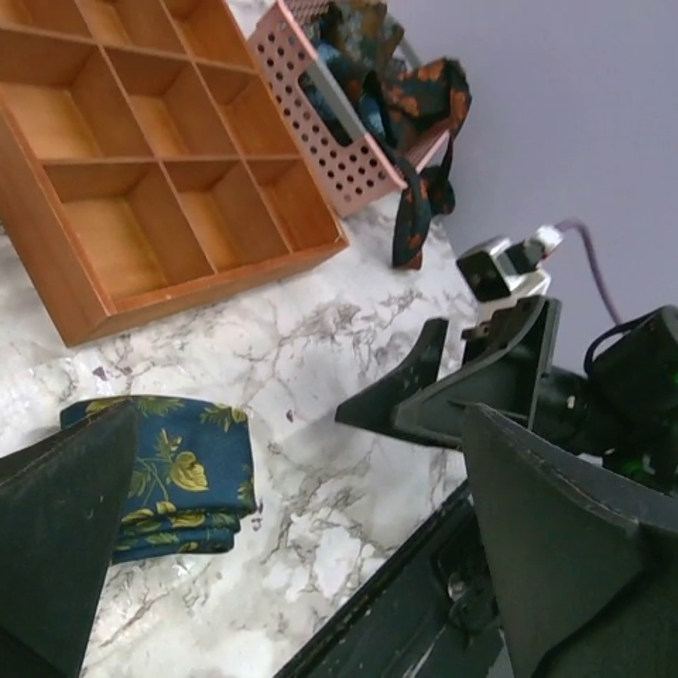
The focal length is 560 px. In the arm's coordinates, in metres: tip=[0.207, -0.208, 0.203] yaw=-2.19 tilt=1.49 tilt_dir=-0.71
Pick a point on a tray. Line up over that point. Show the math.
Tray: pixel (147, 180)
Where the gripper would land: (22, 541)
Offset right in the picture ≈ 0.002 m
Offset up in the picture ≈ 0.223 m
Picture right, in the arm's axes = (cos(yaw), sin(yaw)) = (cos(-2.19), sin(-2.19)) = (-0.580, -0.814)
Picture up, in the arm's axes = (-sin(yaw), cos(yaw)) = (0.814, -0.580)
Move = offset right * picture right + offset up * picture up = 0.002 * (-0.580, -0.814) + 0.223 * (0.814, -0.580) = (0.180, -0.131) m
Goal = tip + move = (0.207, -0.208) + (0.180, -0.131) = (0.387, -0.339) m
Distance to move = sqrt(0.180^2 + (-0.131)^2) = 0.223 m
Already lined up (within 0.02 m)? 0.223 >= 0.02, so no
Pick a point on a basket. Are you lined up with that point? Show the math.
Basket: pixel (355, 173)
Where the gripper would land: (22, 541)
Offset right in the picture ≈ 0.194 m
Offset up in the picture ≈ 0.380 m
Picture right, in the arm's axes = (cos(yaw), sin(yaw)) = (cos(-2.19), sin(-2.19)) = (-0.580, -0.814)
Picture up, in the arm's axes = (-sin(yaw), cos(yaw)) = (0.814, -0.580)
Move = offset right * picture right + offset up * picture up = 0.194 * (-0.580, -0.814) + 0.380 * (0.814, -0.580) = (0.197, -0.378) m
Goal = tip + move = (0.207, -0.208) + (0.197, -0.378) = (0.404, -0.586) m
Distance to move = sqrt(0.197^2 + (-0.378)^2) = 0.426 m
Lined up (within 0.02 m)? 0.426 >= 0.02, so no
